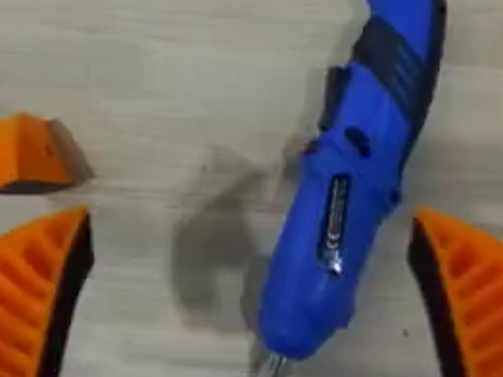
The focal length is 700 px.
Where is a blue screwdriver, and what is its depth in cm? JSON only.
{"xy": [381, 89], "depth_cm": 35.5}
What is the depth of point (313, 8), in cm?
39.5
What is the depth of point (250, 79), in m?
0.40
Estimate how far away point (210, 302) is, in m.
0.39
